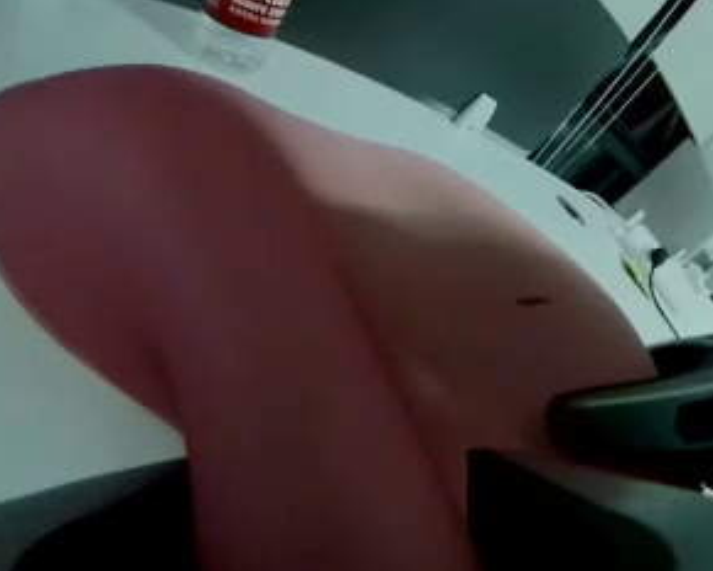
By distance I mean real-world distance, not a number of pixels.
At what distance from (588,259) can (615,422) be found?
0.38 metres

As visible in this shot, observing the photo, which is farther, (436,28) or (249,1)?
(436,28)

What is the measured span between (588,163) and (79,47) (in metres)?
1.45

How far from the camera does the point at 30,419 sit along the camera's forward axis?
90 mm

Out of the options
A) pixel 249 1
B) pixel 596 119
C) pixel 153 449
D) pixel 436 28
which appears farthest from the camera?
pixel 596 119

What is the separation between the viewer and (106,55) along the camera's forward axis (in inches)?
7.76

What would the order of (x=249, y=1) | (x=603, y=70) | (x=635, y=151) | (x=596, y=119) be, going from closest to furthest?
(x=249, y=1), (x=603, y=70), (x=596, y=119), (x=635, y=151)

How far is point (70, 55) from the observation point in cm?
17.8

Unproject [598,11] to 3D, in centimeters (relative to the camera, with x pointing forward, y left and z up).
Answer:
(36.3, -32.0, 35.4)

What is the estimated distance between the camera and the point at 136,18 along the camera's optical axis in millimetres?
240

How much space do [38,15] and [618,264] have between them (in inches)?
30.04

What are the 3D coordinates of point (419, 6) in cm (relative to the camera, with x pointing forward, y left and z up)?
(33.7, -7.0, 30.1)

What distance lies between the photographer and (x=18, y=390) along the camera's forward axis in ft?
0.30

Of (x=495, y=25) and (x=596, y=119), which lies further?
(x=596, y=119)

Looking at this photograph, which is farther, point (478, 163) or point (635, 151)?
point (635, 151)

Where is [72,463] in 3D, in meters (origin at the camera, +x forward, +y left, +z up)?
(0.092, 0.087, -0.057)

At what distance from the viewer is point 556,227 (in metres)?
0.45

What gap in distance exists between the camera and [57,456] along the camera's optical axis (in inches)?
3.54

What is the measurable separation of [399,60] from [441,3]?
8.0cm

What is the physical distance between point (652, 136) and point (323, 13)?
155.3 centimetres

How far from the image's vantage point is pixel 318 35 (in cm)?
35.0

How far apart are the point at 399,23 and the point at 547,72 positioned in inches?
9.20

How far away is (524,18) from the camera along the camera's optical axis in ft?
1.19
